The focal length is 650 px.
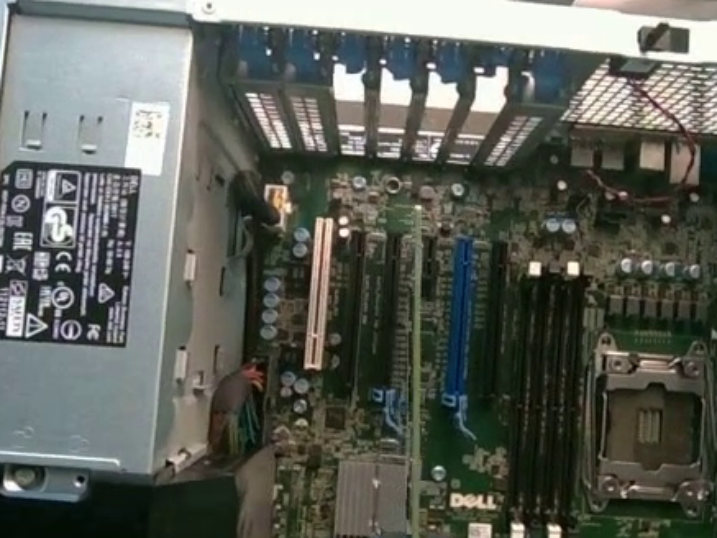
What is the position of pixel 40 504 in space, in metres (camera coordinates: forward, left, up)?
(0.223, 0.110, -0.082)

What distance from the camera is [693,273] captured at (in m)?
0.369

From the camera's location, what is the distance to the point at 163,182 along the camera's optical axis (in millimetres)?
237

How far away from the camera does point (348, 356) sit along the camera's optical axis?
0.365 metres

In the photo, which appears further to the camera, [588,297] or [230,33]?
[588,297]

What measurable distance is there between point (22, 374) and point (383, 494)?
204 mm

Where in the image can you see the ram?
(414, 394)

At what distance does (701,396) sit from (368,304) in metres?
0.201

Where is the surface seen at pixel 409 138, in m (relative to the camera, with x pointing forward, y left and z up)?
(0.340, -0.027, 0.068)

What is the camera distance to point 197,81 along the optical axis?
251 mm

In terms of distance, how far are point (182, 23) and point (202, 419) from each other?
165 millimetres

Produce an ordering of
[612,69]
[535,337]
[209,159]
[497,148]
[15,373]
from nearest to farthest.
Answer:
[15,373], [612,69], [209,159], [497,148], [535,337]

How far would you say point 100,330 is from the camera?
230mm

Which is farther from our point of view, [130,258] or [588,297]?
[588,297]

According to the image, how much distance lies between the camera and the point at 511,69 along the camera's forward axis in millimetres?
277

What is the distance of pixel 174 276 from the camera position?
0.240 m

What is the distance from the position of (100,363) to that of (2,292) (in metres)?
0.043

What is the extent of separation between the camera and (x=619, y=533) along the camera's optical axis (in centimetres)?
35.9
